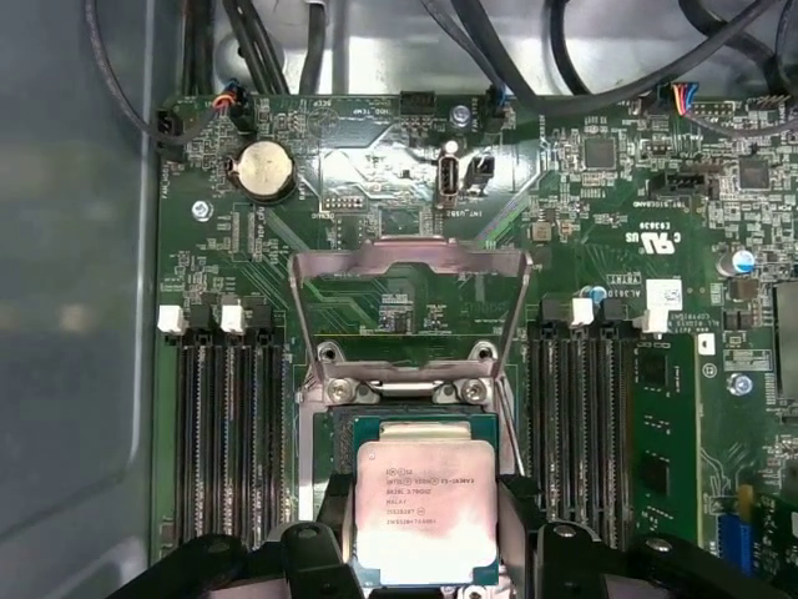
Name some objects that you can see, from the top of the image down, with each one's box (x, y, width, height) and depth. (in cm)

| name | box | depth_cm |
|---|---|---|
| black cable | [84, 0, 132, 146] | 14.2 |
| black cable | [678, 0, 106, 95] | 17.4 |
| black cable | [454, 0, 324, 116] | 17.0 |
| black cable | [547, 0, 43, 95] | 18.9 |
| black cable | [237, 0, 54, 95] | 19.3 |
| black cable | [222, 0, 51, 94] | 19.2 |
| black cable | [181, 0, 16, 96] | 19.8 |
| black cable | [195, 0, 19, 95] | 19.8 |
| black cable | [299, 4, 28, 91] | 19.8 |
| green computer motherboard | [152, 94, 646, 466] | 16.2 |
| silver coin cell battery | [227, 140, 70, 65] | 17.5 |
| metal CPU socket bracket | [289, 237, 243, 146] | 18.0 |
| black RAM slot | [266, 336, 18, 198] | 17.4 |
| black RAM slot | [585, 337, 22, 201] | 17.3 |
| black RAM slot | [557, 339, 20, 181] | 17.4 |
| black RAM slot | [175, 342, 22, 202] | 17.3 |
| black RAM slot | [201, 344, 25, 189] | 17.3 |
| blue connector | [717, 514, 36, 63] | 16.7 |

